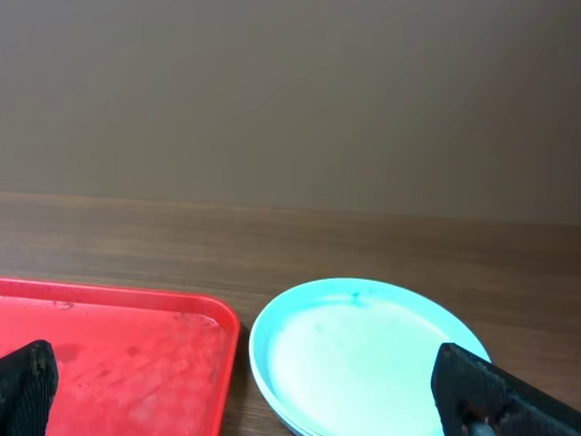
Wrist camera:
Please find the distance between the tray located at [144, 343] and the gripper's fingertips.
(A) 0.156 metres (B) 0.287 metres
B
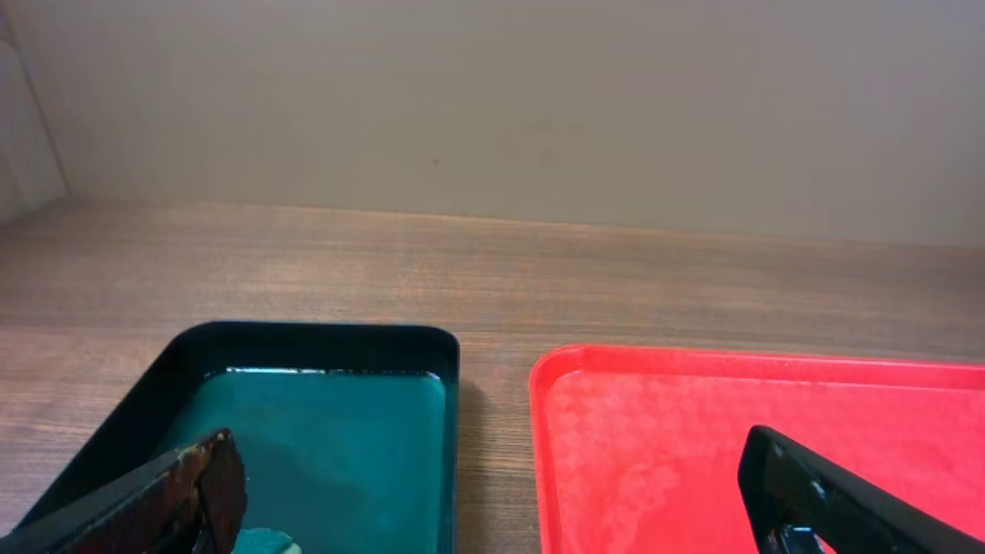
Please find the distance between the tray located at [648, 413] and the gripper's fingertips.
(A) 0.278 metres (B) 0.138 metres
A
